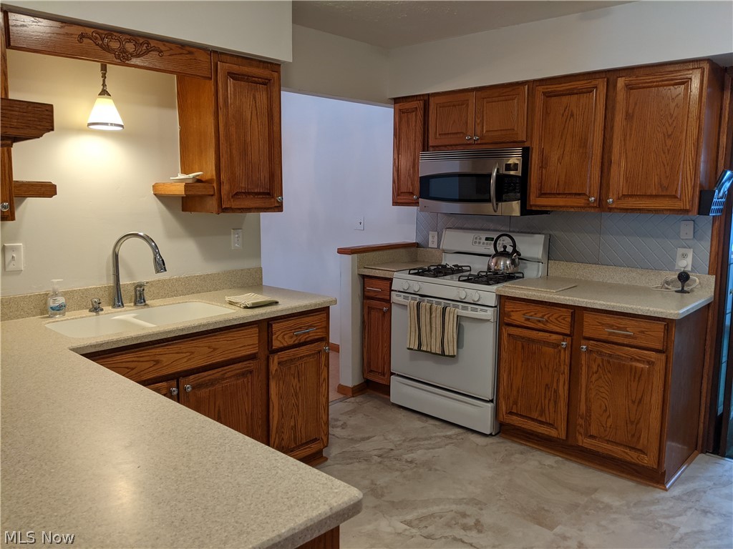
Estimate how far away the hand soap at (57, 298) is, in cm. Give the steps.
Edges: (55, 279), (57, 317)
Actual size ~ 16.8 cm
Apparent size = sqrt((57 - 55)**2 + (317 - 279)**2) = 38 px
Focal length ~ 570 px
Distance from the camera = focal length * actual size / apparent size = 570 * 16.8 / 38 = 252.0 cm
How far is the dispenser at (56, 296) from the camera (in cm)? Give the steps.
Edges: (55, 279), (57, 317)
Actual size ~ 16.9 cm
Apparent size = sqrt((57 - 55)**2 + (317 - 279)**2) = 38 px
Distance from the camera = focal length * actual size / apparent size = 570 * 16.9 / 38 = 253.5 cm
